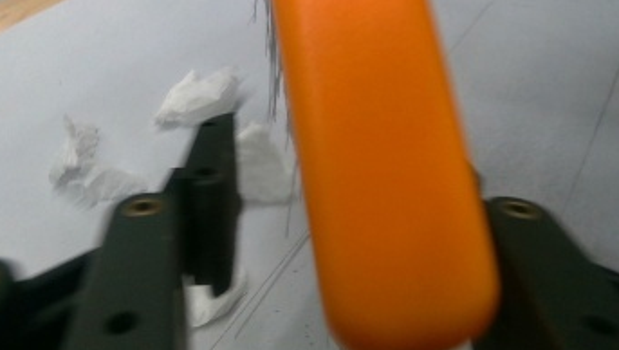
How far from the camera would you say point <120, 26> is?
29.1 cm.
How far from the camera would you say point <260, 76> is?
25.1 cm.
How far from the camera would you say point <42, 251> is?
17.0 cm.
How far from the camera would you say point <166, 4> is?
31.2 cm.
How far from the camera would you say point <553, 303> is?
6.1 cm.
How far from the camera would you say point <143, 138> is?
21.5 cm.
